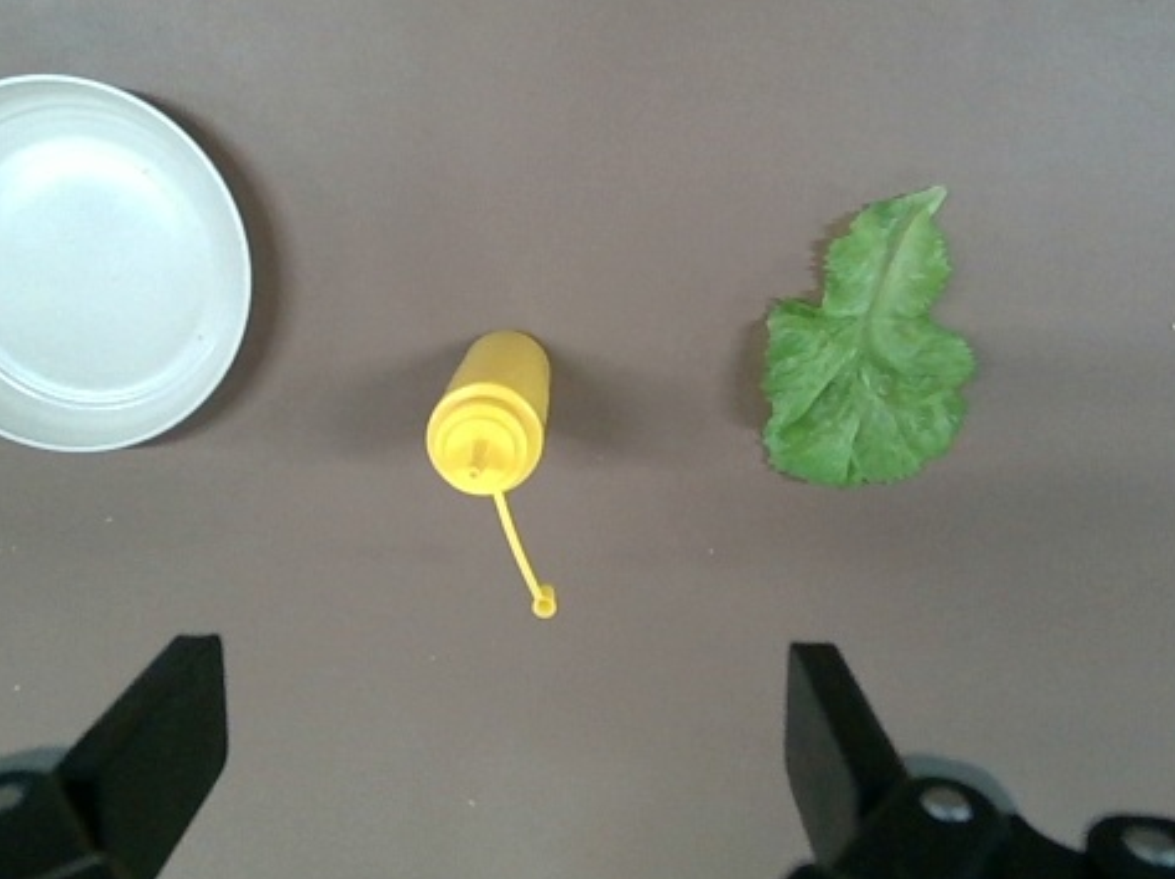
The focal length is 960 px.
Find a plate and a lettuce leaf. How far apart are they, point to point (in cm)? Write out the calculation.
Plate: at (60, 254), depth ~ 51.9 cm
Lettuce leaf: at (865, 378), depth ~ 51.9 cm
Offset across the image ~ 44.1 cm
Depth offset = 51.9 - 51.9 = 0.0 cm
Total distance = sqrt(offset across the image**2 + depth offset**2) = sqrt(44.1**2 + 0.0**2) = 44.1 cm
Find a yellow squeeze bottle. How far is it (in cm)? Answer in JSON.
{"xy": [485, 428], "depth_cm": 38.0}
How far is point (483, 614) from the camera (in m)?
0.556
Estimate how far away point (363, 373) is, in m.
0.533
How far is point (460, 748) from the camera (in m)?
0.570
